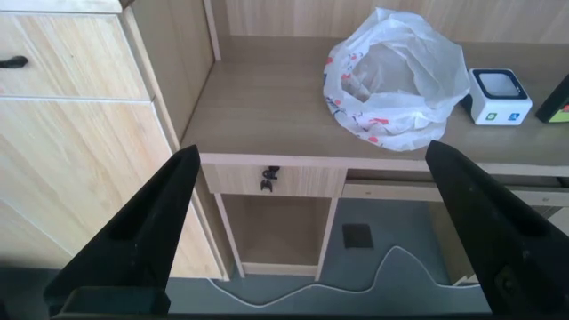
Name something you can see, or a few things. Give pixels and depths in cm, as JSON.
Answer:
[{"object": "white barcode scanner", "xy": [500, 95], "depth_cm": 57.3}, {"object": "open white plastic shopping bag", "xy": [396, 76], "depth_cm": 67.4}]

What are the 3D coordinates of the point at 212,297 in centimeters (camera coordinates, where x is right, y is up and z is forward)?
(-25.5, -44.6, 99.8)

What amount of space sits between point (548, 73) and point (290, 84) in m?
0.65

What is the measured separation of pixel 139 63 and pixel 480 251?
45.0 cm

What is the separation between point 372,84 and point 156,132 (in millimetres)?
466

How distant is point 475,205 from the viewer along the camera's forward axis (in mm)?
96

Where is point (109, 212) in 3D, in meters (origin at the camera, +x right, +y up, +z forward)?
(-0.418, -0.107, 0.686)

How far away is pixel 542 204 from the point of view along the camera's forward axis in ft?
2.13

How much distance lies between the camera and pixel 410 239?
1141 mm

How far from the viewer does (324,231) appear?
79.2 centimetres

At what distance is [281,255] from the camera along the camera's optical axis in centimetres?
98.9

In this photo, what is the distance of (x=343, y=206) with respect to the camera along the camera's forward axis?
1222 mm

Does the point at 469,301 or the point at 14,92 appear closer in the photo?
the point at 14,92

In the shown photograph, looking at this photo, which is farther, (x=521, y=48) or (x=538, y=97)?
(x=521, y=48)

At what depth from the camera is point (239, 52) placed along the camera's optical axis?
0.75 meters

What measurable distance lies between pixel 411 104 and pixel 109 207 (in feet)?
2.22

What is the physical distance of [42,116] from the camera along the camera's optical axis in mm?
477

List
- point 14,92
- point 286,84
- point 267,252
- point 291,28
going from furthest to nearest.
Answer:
point 267,252 → point 291,28 → point 286,84 → point 14,92
